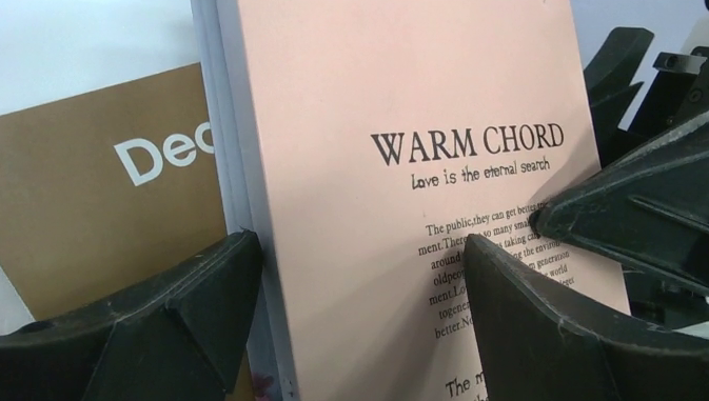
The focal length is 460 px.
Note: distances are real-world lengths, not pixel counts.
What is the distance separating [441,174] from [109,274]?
0.342 feet

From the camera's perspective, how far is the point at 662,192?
168 mm

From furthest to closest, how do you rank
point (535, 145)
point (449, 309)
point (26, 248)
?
point (535, 145) → point (449, 309) → point (26, 248)

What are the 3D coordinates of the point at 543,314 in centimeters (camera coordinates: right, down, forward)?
(3.3, 2.0, 7.9)

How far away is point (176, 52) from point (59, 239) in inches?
4.04

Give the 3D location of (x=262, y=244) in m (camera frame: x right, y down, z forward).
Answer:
(-0.026, 0.013, 0.132)

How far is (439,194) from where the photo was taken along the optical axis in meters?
0.149

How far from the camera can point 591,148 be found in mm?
195

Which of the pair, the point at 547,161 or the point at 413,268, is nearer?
the point at 413,268

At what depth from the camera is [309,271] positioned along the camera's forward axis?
0.125 metres

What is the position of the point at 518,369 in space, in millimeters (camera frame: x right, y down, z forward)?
(32, 33, 88)

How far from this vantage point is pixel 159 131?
146mm

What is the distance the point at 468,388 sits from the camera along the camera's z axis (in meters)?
0.148

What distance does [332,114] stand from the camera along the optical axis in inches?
5.20

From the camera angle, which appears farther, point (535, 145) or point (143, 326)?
point (535, 145)

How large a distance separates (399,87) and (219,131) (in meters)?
0.058

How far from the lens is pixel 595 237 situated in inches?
6.75

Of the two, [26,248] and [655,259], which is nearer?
[26,248]

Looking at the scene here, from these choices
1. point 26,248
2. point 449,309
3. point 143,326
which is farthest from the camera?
point 449,309

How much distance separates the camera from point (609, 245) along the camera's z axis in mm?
174

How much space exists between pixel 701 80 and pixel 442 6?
0.133m

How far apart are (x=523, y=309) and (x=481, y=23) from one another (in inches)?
4.68

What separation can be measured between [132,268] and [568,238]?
149 mm
